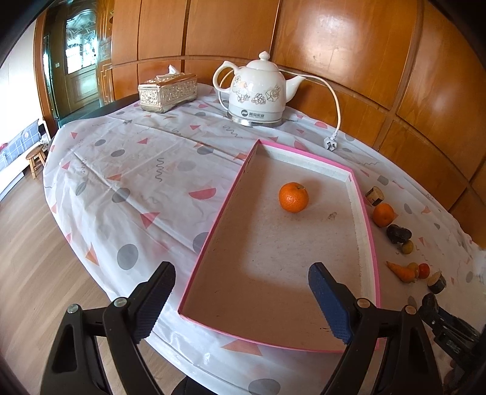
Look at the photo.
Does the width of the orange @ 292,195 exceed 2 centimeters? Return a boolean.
true
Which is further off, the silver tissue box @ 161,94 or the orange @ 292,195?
silver tissue box
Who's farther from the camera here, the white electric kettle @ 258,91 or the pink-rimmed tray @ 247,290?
white electric kettle
